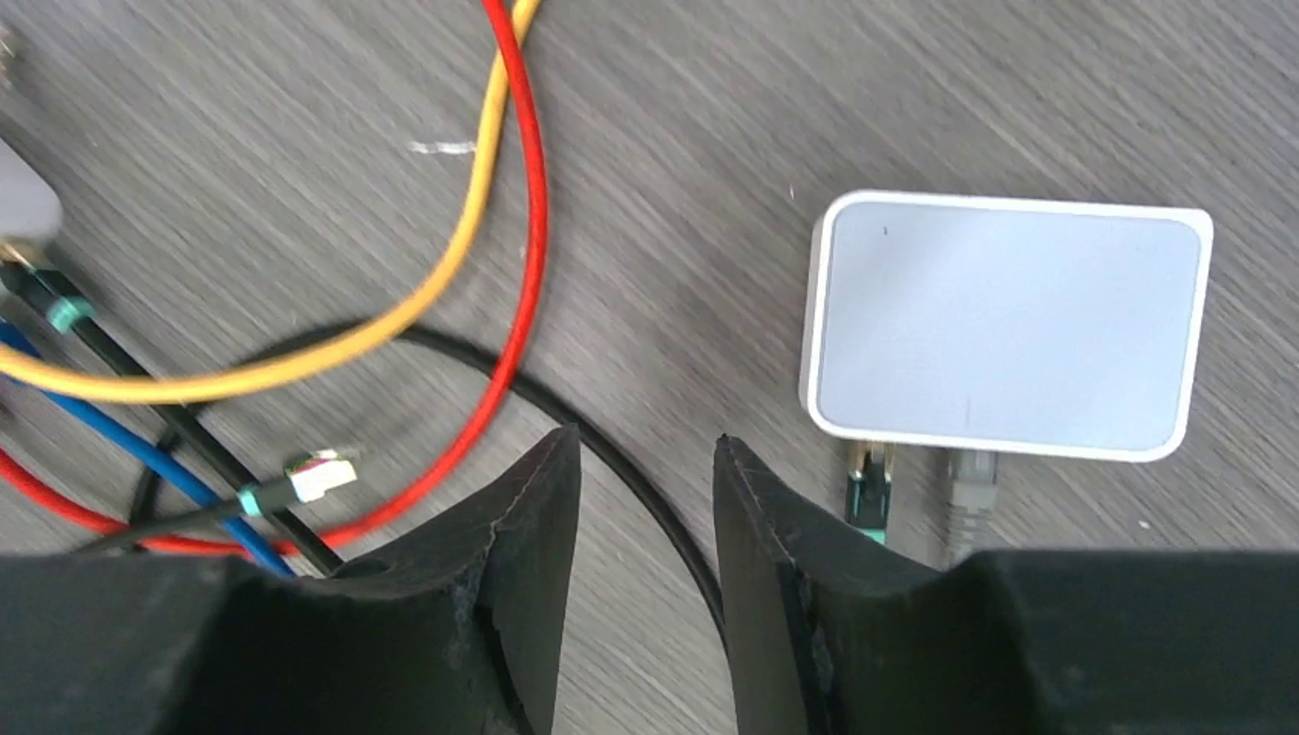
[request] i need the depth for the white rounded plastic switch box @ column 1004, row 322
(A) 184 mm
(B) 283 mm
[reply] A
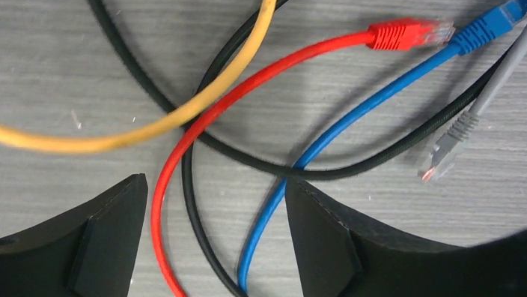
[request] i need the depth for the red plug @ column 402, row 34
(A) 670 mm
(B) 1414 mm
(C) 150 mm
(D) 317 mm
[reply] C
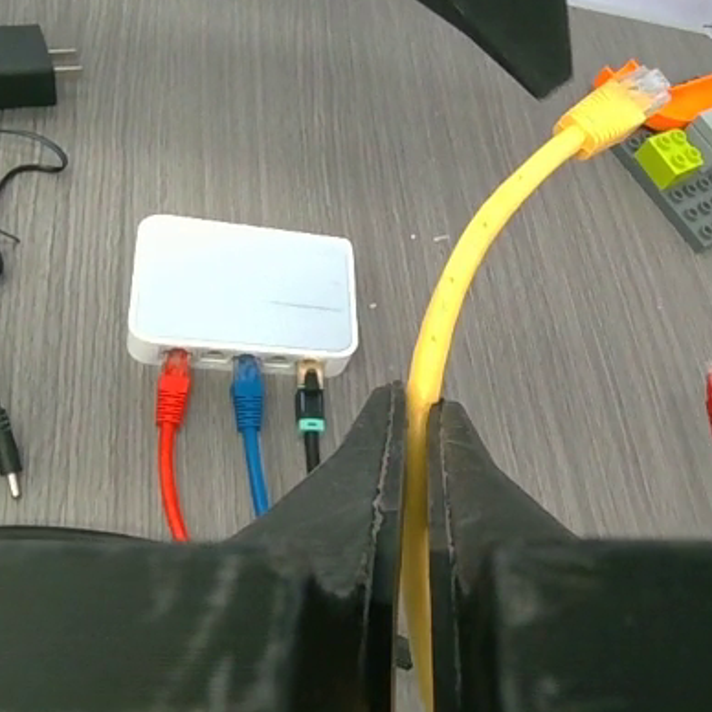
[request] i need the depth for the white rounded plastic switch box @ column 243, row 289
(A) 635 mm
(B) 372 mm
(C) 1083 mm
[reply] B
